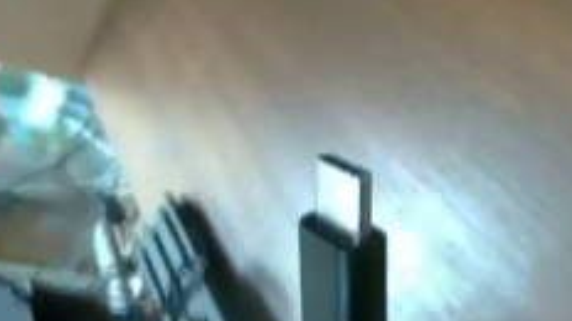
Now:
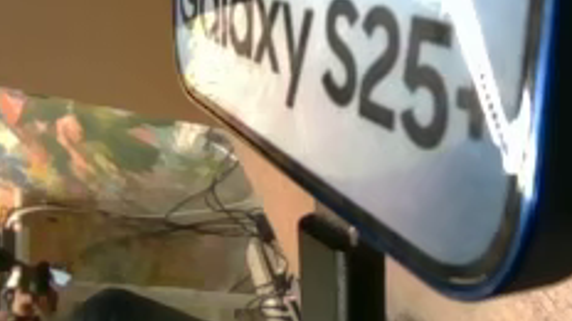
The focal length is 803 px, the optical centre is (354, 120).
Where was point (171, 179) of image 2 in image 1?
[18, 152]
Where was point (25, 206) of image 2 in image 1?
out of view
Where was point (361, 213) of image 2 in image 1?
moved
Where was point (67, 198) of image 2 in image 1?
out of view
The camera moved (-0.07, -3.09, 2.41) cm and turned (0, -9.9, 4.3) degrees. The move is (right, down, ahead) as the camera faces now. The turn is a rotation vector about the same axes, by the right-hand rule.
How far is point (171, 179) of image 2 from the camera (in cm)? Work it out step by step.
In image 1: (18, 152)
Lens distortion: small
Without the rotation = (18, 152) rotated by (0, 9.9, -4.3) degrees = (174, 169)
Parallax in y = 169 − 179 = -10 px
Pixels from centre = 169 − 120 = 49 px
Depth = (focal length × move down − pixels from centre × move ahead) / parallax = (803 × (-3.09) − 49 × 2.41) / (-10) = (-2481.27 − 118.09) / (-10) = -2599.36 / (-10) = 259.9 cm
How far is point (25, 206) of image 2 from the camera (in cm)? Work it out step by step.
In image 1: out of view, so can't triangulate
Depth ≈ 246.0 cm
